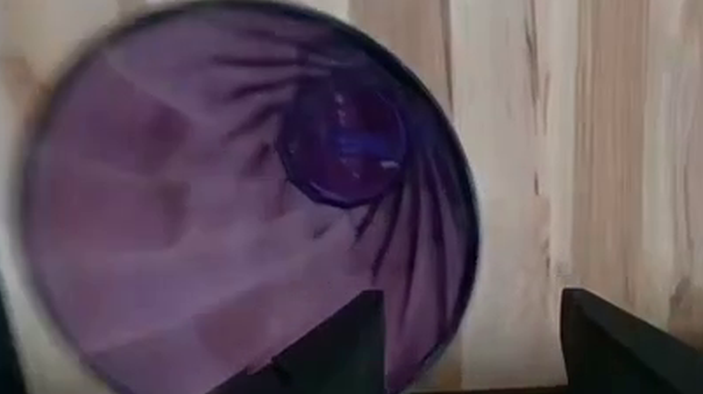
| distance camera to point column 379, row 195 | 27.0 cm. |
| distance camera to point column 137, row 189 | 28.5 cm. |
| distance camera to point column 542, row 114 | 25.3 cm. |
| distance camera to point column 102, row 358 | 30.6 cm. |
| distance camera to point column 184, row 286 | 29.2 cm. |
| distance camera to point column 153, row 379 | 30.3 cm. |
